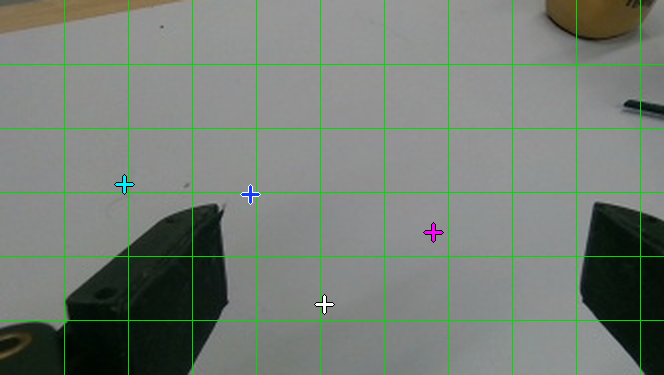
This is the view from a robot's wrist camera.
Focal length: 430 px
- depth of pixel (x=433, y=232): 211 mm.
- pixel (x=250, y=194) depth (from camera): 228 mm.
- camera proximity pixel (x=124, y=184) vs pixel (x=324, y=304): Pixel (x=324, y=304).
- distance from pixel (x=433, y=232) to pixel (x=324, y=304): 66 mm.
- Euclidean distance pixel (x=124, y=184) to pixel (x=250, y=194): 66 mm.
